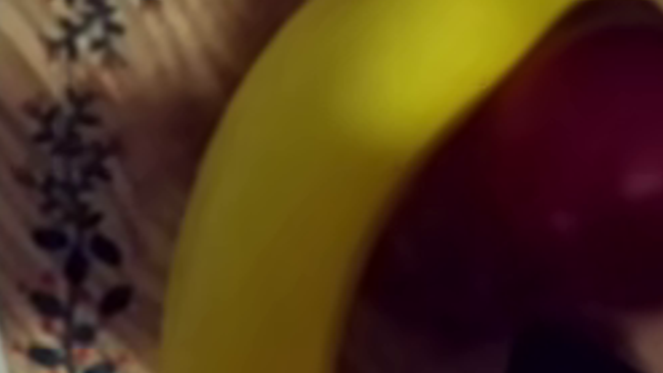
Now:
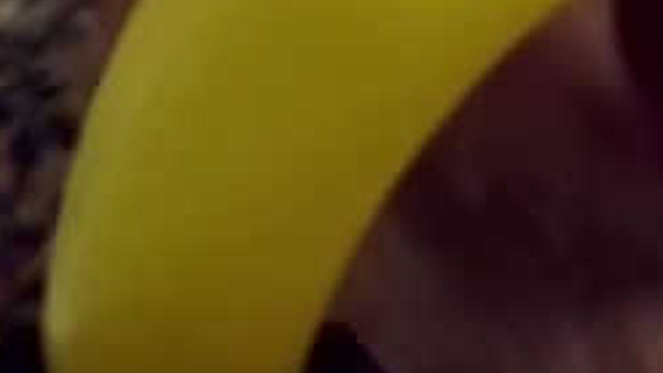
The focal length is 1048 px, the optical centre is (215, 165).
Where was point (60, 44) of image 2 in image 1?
[93, 185]
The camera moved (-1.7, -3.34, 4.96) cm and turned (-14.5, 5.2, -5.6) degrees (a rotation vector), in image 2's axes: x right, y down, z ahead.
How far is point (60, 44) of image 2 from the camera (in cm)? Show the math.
In image 1: (93, 185)
Lens distortion: small
Without the rotation = (93, 185) rotated by (14.5, -5.2, 5.6) degrees = (2, -104)
Shift in y = -104 - 44 = -148 px
Pixels from centre = -104 - 165 = -269 px
Depth = (focal length * move down - pixels from centre * move ahead) / shift = (1048 * (-3.34) - (-269) * 4.96) / (-148) = (-3500.32 - (-1334.24)) / (-148) = -2166.08 / (-148) = 14.6 cm
